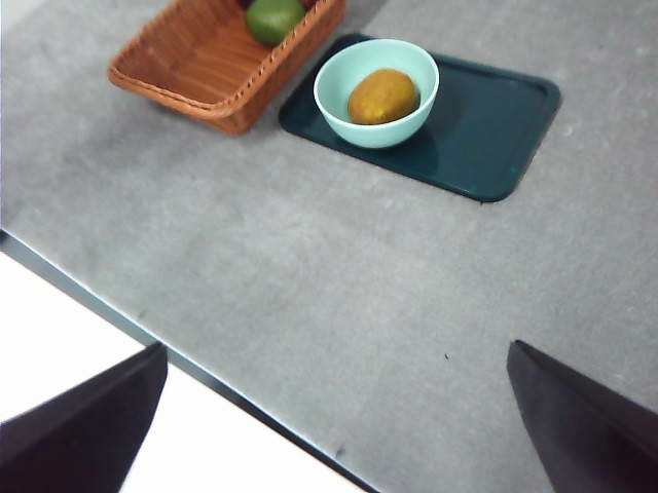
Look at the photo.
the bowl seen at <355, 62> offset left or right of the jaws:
Right by 19 millimetres.
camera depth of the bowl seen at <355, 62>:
482 millimetres.
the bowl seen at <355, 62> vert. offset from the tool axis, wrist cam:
Up by 75 millimetres.
